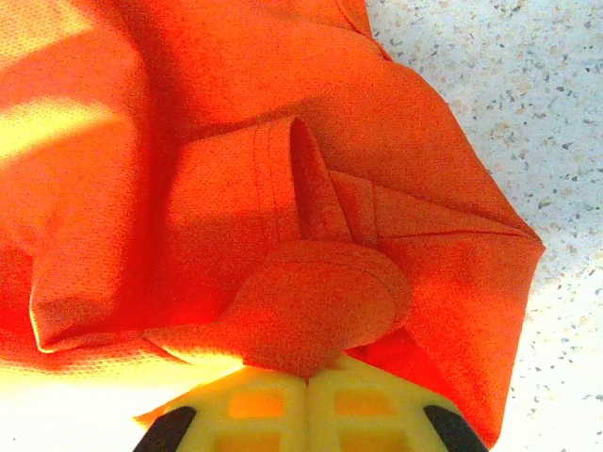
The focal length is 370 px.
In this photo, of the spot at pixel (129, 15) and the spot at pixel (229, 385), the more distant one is the spot at pixel (129, 15).
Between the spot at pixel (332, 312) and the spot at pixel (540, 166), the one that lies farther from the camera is the spot at pixel (540, 166).
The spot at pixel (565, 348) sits 156 millimetres from the camera.
